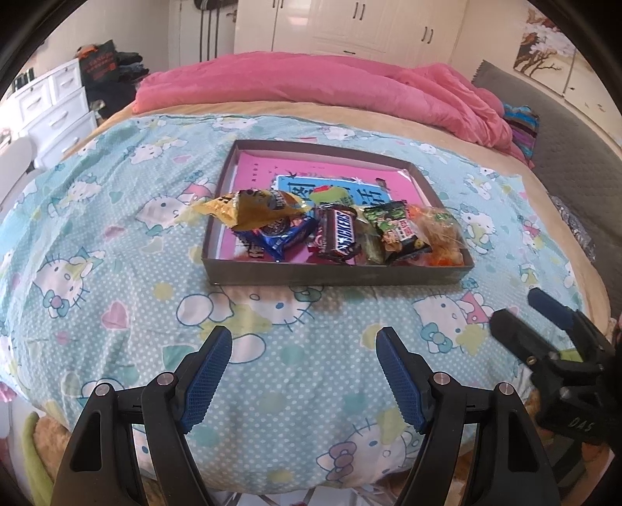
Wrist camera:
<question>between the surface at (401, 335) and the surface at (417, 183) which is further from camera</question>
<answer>the surface at (417, 183)</answer>
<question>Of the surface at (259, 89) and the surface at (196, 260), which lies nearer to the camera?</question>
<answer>the surface at (196, 260)</answer>
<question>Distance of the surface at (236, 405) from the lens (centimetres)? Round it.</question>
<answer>roughly 16 cm</answer>
